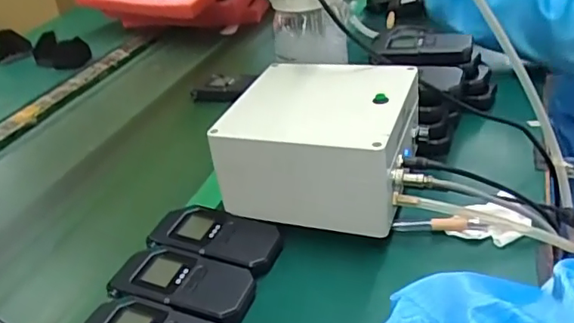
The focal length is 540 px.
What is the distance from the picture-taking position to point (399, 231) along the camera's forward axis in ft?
1.601

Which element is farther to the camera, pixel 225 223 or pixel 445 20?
pixel 445 20

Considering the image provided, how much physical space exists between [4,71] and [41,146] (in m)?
0.344

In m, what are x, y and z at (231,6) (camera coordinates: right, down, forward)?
(-0.106, -0.295, 1.023)

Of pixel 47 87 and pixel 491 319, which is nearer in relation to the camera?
pixel 491 319

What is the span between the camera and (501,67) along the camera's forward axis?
0.738 metres

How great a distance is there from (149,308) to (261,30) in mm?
632

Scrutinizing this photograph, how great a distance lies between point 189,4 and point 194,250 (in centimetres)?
63.0

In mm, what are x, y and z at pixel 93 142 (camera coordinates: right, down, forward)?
(-271, -27, 746)

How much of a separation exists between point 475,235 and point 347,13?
39.6 cm

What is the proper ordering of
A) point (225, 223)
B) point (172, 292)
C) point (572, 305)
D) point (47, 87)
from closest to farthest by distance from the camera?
point (572, 305), point (172, 292), point (225, 223), point (47, 87)

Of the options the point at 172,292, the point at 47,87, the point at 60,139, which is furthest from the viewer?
the point at 47,87

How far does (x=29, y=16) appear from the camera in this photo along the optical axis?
1228mm

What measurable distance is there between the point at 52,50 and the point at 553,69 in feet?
2.611

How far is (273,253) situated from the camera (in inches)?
18.51

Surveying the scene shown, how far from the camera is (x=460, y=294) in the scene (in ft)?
1.111

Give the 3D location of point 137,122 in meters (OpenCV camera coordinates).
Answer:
(-0.209, -0.054, 0.745)

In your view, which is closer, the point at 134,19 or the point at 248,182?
the point at 248,182

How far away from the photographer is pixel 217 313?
1.356 feet

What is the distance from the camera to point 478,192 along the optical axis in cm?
46.6

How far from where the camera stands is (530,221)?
459 millimetres

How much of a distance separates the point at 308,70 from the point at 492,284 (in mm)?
283

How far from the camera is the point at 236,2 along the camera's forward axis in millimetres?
1021
